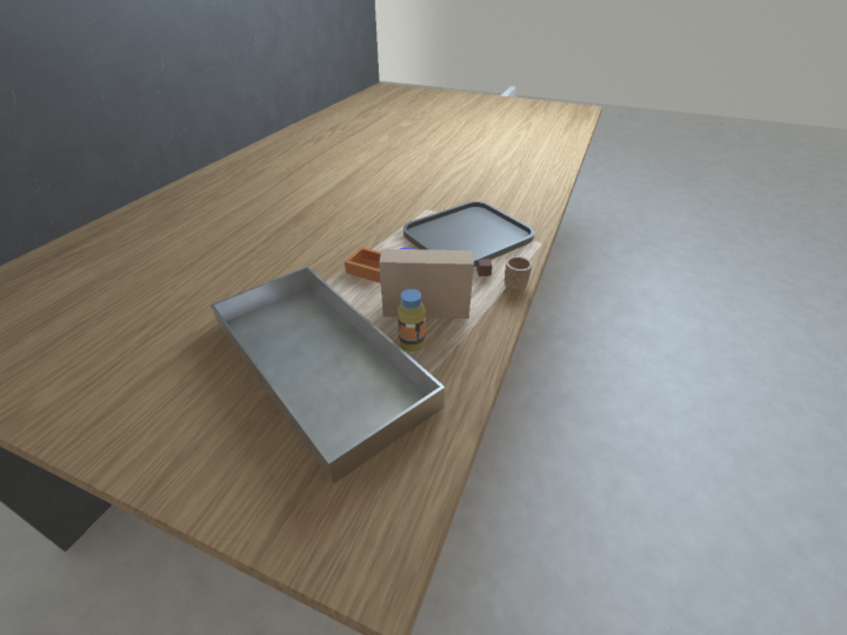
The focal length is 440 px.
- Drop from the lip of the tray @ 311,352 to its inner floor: 4.0 centimetres
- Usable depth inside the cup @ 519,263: 4.3 centimetres
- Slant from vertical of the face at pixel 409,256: 89°
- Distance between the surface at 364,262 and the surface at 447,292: 23.1 centimetres
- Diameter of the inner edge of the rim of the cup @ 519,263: 3.9 centimetres
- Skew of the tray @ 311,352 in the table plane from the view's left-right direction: 50°
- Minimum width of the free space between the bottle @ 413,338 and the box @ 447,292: 4.0 centimetres
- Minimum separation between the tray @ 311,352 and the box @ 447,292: 5.0 centimetres
